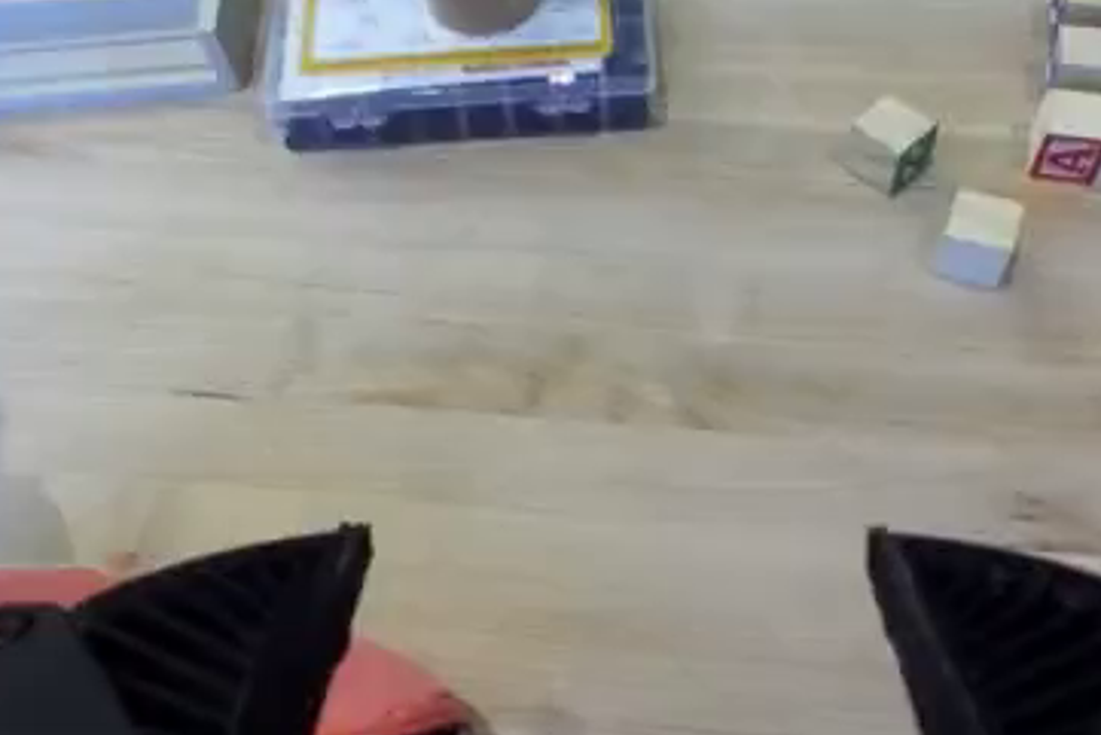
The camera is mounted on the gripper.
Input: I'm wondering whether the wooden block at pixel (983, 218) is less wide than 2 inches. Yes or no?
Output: Yes.
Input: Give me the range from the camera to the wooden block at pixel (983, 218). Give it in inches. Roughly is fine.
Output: Approximately 20 inches.
